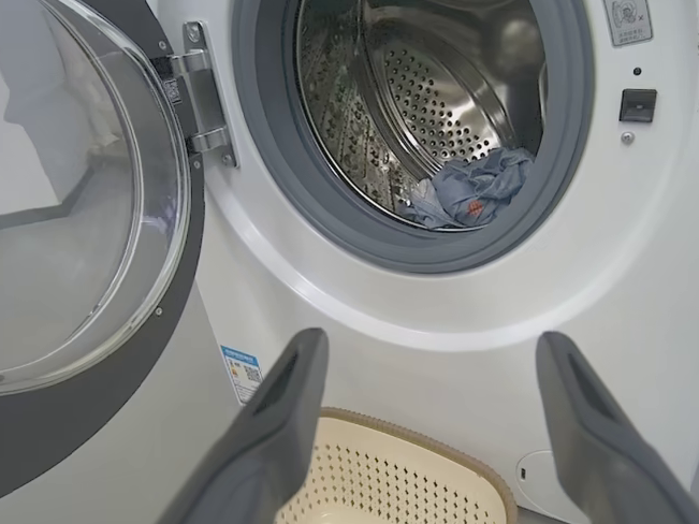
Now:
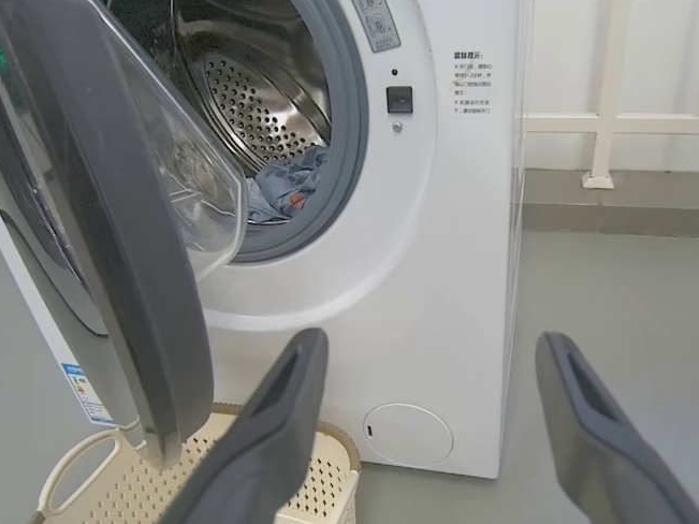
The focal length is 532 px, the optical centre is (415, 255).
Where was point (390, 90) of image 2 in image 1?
[627, 93]
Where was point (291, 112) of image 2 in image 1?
[468, 106]
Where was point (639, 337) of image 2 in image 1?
out of view
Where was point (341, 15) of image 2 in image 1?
[581, 0]
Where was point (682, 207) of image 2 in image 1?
out of view
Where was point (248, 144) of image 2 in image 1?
[418, 138]
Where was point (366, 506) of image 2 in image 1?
out of view
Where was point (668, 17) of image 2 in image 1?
out of view
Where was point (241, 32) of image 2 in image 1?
[427, 20]
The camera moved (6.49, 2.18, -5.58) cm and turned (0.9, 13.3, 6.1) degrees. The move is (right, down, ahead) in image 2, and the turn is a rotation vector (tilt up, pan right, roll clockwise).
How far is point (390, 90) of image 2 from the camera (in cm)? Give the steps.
In image 1: (627, 93)
Lens distortion: small
Without the rotation = (627, 93) rotated by (-0.9, -13.3, -6.1) degrees = (477, 97)
Parallax in x = 477 − 390 = 87 px
Pixels from centre = 477 − 415 = 62 px
Depth = (focal length × move right − pixels from centre × move ahead) / parallax = (532 × 6.49 − 62 × (-5.58)) / 87 = (3452.68 − (-345.96)) / 87 = 3798.64 / 87 = 43.7 cm
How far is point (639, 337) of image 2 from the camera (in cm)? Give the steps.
In image 1: out of view, so can't triangulate
Depth by eye ≈ 88.2 cm
